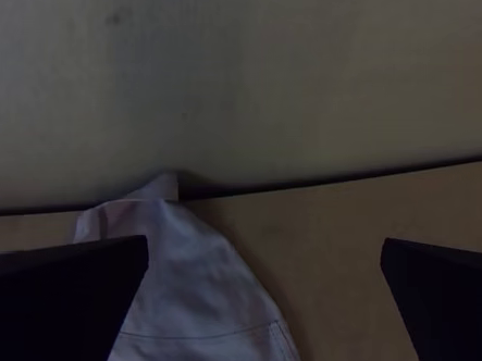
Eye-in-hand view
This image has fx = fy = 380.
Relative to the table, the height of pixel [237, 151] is 1.6 inches.
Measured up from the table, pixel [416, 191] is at 0.0 inches.
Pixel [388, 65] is 4.5 inches above the table.
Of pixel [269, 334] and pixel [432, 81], pixel [432, 81] is higher.
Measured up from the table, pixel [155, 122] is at 3.4 inches.
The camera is 11.3 inches above the table.
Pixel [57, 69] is 6.0 inches above the table.
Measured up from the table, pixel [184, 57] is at 5.6 inches.
